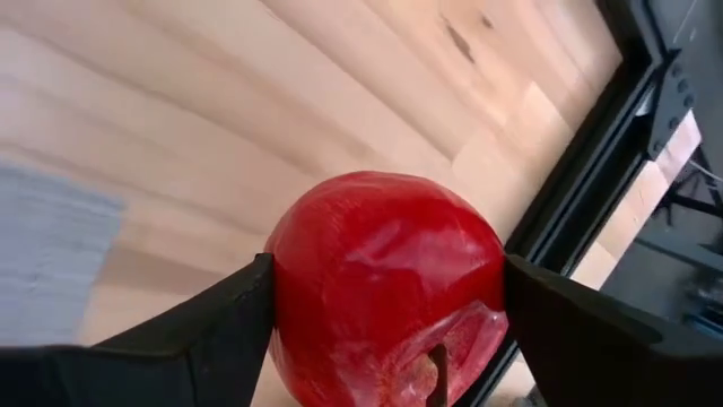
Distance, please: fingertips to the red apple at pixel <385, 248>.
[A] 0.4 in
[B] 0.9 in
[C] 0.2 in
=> [B] 0.9 in
